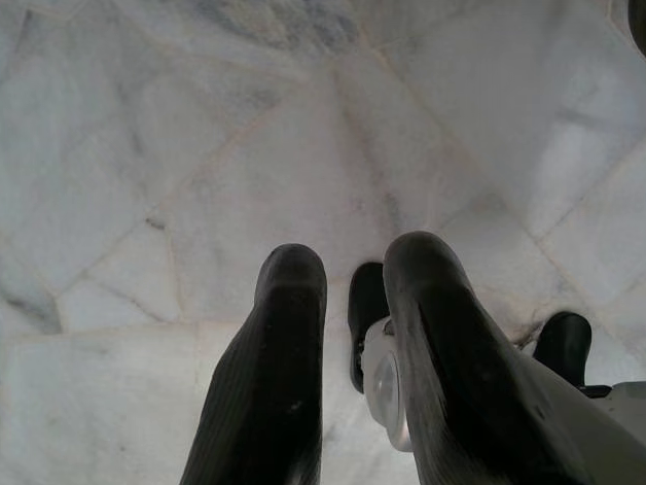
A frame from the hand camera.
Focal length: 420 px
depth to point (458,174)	64.3 centimeters.
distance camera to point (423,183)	64.4 centimeters.
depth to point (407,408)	8.9 centimeters.
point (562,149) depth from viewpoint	64.2 centimeters.
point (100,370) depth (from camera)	66.8 centimeters.
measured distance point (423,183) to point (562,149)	22.0 centimeters.
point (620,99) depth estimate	63.9 centimeters.
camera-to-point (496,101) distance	64.3 centimeters.
